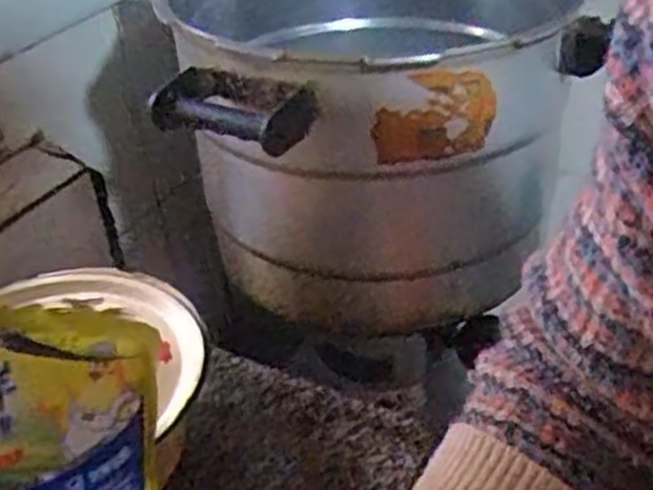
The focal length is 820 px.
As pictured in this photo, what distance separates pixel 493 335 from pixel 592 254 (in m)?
0.59

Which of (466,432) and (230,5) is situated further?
(230,5)

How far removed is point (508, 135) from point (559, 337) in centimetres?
39.1

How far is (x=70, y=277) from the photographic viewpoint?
76.8cm

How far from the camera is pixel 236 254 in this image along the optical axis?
77.1 cm

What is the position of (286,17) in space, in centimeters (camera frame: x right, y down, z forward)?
(-4.3, -24.8, 89.7)

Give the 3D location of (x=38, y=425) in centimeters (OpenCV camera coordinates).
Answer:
(-17.3, 10.9, 52.4)

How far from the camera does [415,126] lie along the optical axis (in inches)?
25.00

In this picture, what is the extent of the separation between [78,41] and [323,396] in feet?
1.56

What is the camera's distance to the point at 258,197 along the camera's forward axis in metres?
0.71

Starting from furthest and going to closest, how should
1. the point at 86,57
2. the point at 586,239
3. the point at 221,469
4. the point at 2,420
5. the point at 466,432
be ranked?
the point at 86,57 → the point at 221,469 → the point at 2,420 → the point at 466,432 → the point at 586,239

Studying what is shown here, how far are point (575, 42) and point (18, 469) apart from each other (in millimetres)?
526

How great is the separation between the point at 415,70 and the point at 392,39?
0.36 m

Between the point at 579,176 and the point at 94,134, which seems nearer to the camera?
the point at 579,176

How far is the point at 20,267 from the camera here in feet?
2.85

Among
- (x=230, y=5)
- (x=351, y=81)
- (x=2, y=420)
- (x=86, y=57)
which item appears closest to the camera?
(x=2, y=420)

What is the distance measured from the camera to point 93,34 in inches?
37.10

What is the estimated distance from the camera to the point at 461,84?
625 mm

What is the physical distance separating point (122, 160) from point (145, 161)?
0.03 meters

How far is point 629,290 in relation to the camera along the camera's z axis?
282mm

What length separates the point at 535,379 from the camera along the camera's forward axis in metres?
0.33

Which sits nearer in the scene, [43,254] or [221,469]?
[221,469]

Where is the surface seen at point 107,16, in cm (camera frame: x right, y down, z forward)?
(-24.0, -25.4, 93.4)
